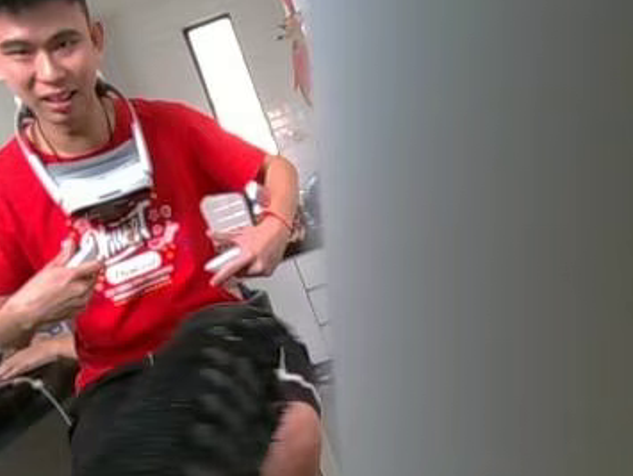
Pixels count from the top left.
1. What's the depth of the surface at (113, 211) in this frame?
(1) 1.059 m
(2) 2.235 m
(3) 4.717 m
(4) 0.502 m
(1)
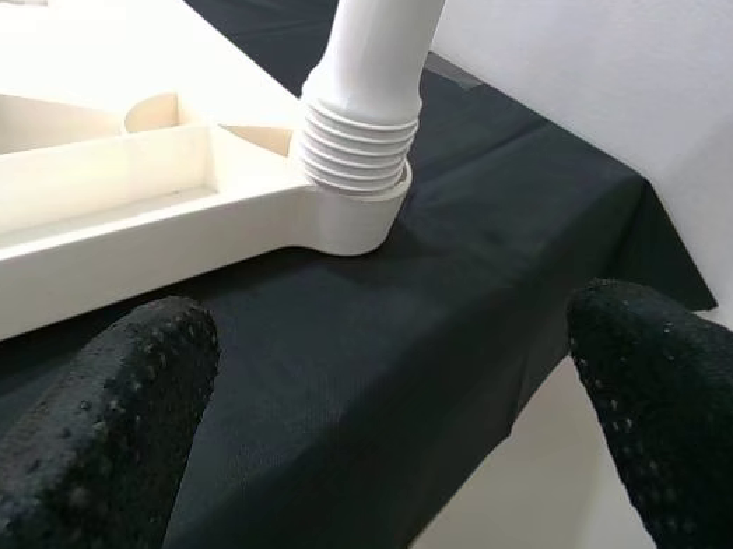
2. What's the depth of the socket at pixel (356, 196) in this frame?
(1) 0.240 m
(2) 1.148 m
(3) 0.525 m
(1)
